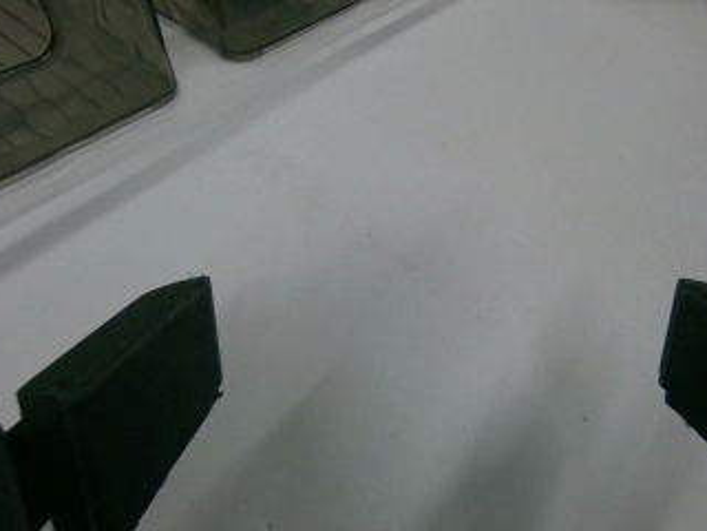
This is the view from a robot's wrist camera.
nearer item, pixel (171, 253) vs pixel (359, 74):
pixel (171, 253)
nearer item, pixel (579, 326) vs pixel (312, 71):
pixel (579, 326)
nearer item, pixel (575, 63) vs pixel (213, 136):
pixel (213, 136)
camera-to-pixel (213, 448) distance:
11.8 centimeters
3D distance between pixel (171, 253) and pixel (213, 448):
6.1 centimeters
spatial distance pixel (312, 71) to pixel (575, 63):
12.2 centimeters
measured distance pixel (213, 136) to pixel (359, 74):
6.7 centimeters
